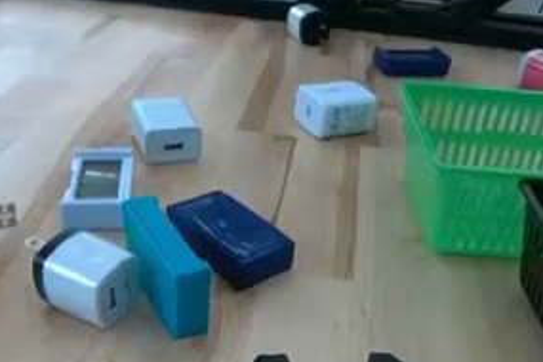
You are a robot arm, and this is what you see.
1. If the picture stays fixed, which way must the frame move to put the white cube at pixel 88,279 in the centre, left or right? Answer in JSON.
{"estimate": "left"}
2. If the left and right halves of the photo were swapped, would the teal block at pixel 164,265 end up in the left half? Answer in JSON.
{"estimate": "no"}
